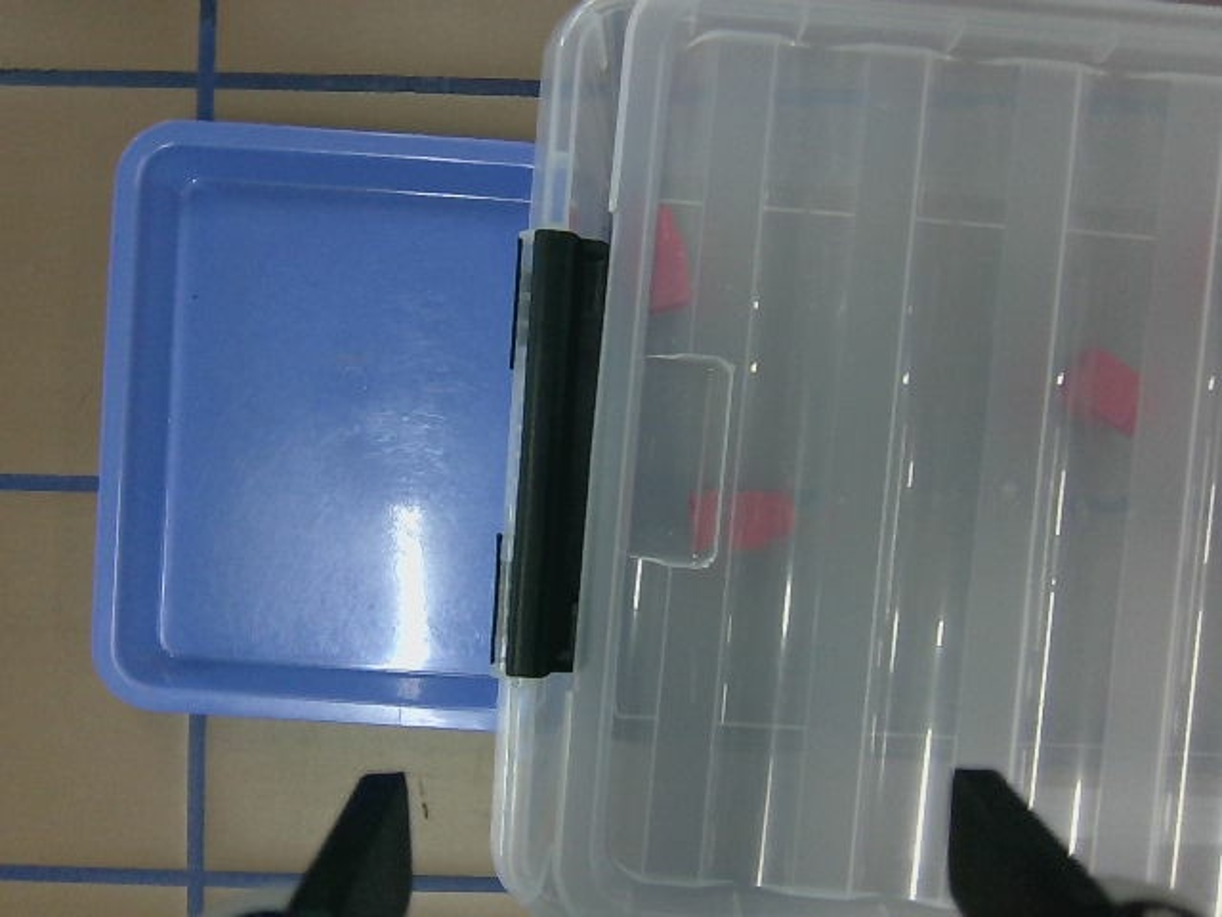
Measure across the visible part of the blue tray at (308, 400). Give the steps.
Physical span ~ 33.2 cm
Edge pixels: (287, 716), (327, 130)
Span in the image = sqrt((327 - 287)**2 + (716 - 130)**2) = 587 px
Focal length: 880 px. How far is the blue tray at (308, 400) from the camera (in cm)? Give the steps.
Depth = focal length * physical span / span in the image = 880 * 33.2 / 587 = 49.8 cm
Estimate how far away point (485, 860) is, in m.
0.53
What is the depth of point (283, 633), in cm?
52.3
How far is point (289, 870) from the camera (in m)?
0.53
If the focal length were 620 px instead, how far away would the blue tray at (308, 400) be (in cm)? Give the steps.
Depth = focal length * physical span / span in the image = 620 * 33.2 / 587 = 35.1 cm
